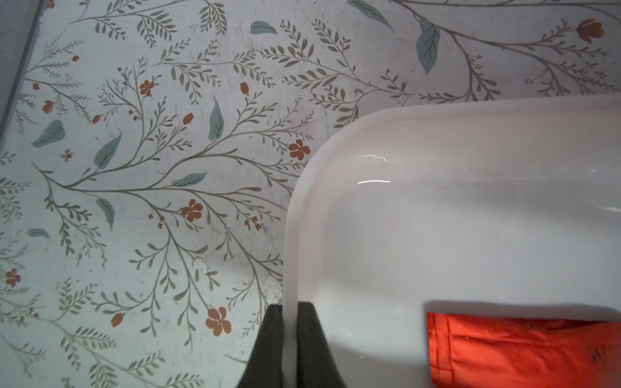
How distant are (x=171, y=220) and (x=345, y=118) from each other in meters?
0.149

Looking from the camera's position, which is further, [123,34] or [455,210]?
[123,34]

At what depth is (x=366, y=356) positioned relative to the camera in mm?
132

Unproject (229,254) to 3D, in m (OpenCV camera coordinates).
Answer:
(-0.051, 0.042, 0.157)

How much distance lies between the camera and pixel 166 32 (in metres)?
0.187

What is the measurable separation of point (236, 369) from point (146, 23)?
272mm

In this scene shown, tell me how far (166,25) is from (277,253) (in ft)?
0.673

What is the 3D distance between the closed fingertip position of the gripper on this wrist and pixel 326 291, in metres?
0.049

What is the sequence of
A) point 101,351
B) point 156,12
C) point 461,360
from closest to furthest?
point 461,360 → point 101,351 → point 156,12

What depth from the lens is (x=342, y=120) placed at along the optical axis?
0.511 feet

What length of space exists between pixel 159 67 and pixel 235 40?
69mm

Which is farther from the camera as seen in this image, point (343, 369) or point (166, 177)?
point (166, 177)

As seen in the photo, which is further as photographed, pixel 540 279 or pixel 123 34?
pixel 123 34

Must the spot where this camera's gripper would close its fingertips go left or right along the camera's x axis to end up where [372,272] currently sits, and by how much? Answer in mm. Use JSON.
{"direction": "right", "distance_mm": 46}

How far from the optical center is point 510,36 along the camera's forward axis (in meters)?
0.146

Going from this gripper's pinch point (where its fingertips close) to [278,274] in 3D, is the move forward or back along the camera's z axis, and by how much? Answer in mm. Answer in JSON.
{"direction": "forward", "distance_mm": 54}

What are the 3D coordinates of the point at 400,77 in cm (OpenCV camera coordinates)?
(7.1, -7.6, 15.3)

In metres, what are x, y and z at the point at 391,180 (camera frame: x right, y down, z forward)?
(0.062, -0.008, 0.148)

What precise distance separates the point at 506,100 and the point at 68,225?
339mm

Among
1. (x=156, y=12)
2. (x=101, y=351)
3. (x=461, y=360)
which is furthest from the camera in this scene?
(x=156, y=12)

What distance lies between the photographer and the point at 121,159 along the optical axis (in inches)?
7.02

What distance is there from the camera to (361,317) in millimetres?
135

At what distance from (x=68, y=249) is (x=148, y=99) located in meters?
0.132

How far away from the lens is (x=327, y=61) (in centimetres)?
16.3

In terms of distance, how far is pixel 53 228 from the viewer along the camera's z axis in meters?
0.180

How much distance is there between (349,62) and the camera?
0.526 ft

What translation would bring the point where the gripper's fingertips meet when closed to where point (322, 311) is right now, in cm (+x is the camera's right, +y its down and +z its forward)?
(1.4, 2.1, 4.4)
